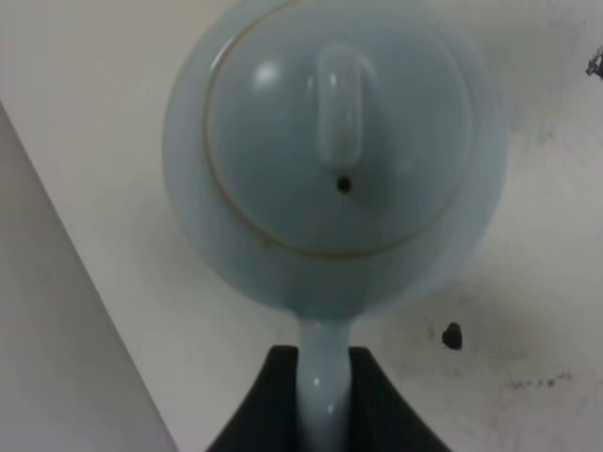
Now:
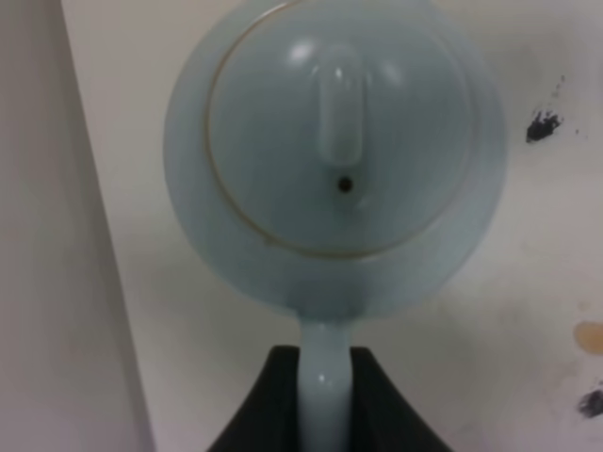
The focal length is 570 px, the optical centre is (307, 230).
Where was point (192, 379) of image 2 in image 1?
[128, 275]
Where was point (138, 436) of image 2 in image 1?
[110, 337]
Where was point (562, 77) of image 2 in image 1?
out of view
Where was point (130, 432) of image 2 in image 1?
[104, 336]
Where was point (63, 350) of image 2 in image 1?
[34, 285]
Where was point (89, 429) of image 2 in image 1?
[74, 344]
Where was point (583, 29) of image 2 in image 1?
out of view
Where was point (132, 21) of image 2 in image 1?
out of view
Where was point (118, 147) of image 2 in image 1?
[17, 103]
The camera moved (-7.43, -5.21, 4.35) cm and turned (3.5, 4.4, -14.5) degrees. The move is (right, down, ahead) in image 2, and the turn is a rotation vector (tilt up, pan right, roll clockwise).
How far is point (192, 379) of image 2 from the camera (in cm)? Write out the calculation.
Match in image 1: (128, 275)
Lens distortion: small
With the camera's turn undone = (128, 275) rotated by (-3.5, -4.4, 14.5) degrees = (68, 258)
Shift in x = 68 - 192 = -124 px
Pixels from centre = 68 - 307 = -239 px
Depth = (focal length · move right - pixels from centre · move ahead) / shift = (570 · (-7.43) - (-239) · 4.35) / (-124) = (-4235.1 - (-1039.65)) / (-124) = -3195.45 / (-124) = 25.8 cm
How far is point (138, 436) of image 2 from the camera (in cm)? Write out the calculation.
Match in image 1: (110, 337)
Lens distortion: small
With the camera's turn undone = (110, 337) rotated by (-3.5, -4.4, 14.5) degrees = (31, 316)
Shift in y = 316 - 436 = -120 px
Pixels from centre = 316 - 230 = 86 px
Depth = (focal length · move down - pixels from centre · move ahead) / shift = (570 · (-5.21) - 86 · 4.35) / (-120) = (-2969.7 - 374.1) / (-120) = -3343.8 / (-120) = 27.9 cm
